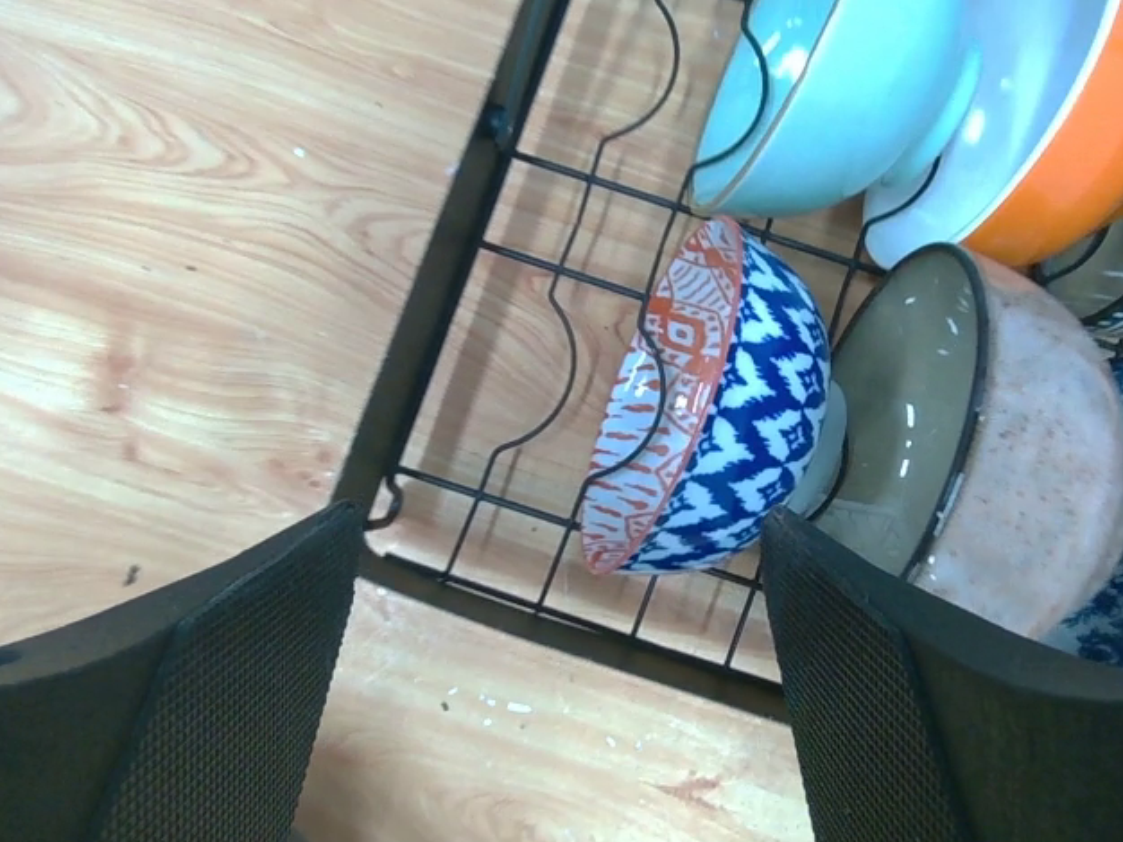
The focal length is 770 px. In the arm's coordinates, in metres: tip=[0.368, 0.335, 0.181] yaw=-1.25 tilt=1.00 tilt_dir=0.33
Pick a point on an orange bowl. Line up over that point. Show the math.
Orange bowl: pixel (1095, 164)
Where the gripper would land: (579, 521)
Offset right in the picture ≈ 0.147 m
Offset up in the picture ≈ 0.099 m
Picture right, in the arm's axes = (cos(yaw), sin(yaw)) = (cos(-1.25), sin(-1.25)) = (0.315, -0.949)
Picture up, in the arm's axes = (-sin(yaw), cos(yaw)) = (0.949, 0.315)
Move = offset right · picture right + offset up · picture up = 0.147 · (0.315, -0.949) + 0.099 · (0.949, 0.315) = (0.140, -0.108) m
Goal = tip + move = (0.368, 0.335) + (0.140, -0.108) = (0.508, 0.227) m
Length of the move = √(0.140² + (-0.108)²) = 0.177 m
Lined up before the move (within 0.02 m)? 0.177 ≥ 0.02, so no
